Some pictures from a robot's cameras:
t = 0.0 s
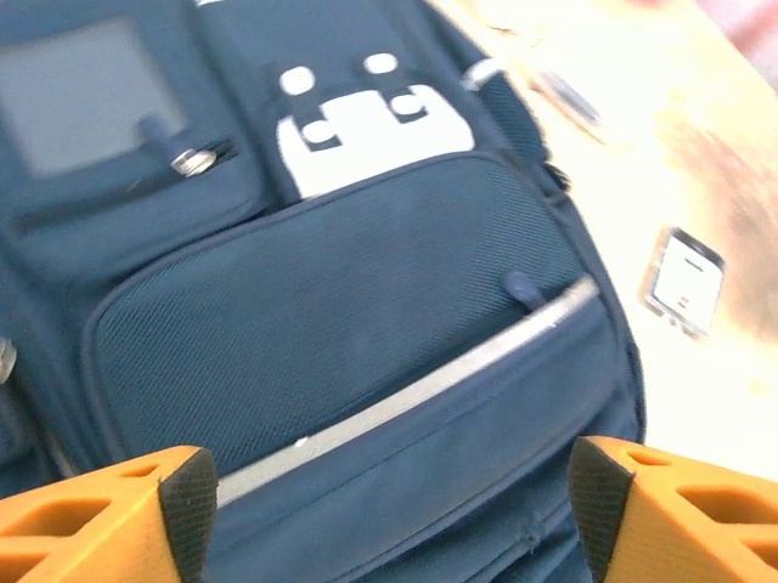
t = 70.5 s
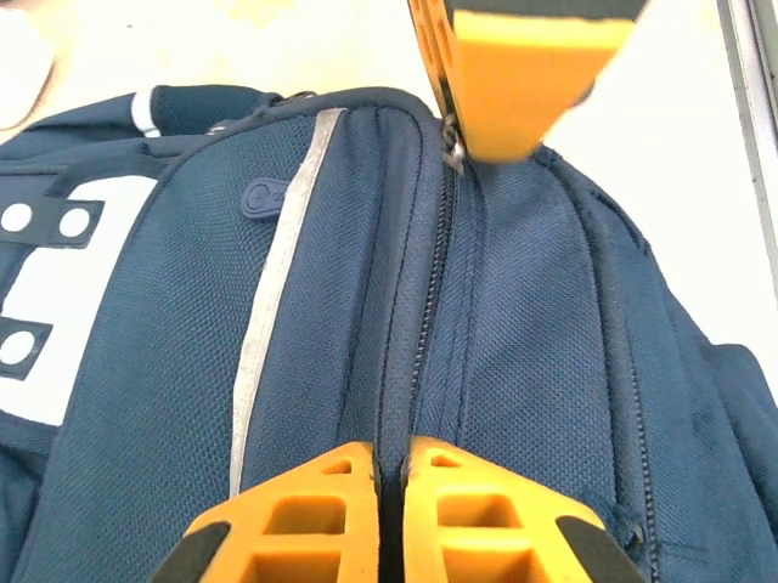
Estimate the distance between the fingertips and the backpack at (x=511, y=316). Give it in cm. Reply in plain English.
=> Distance is 4 cm.
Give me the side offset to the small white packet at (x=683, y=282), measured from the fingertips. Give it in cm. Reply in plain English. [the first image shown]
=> Should be 24 cm to the right.
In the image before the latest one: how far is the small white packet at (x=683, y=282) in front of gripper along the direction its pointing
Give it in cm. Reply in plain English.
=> I'd say 29 cm.
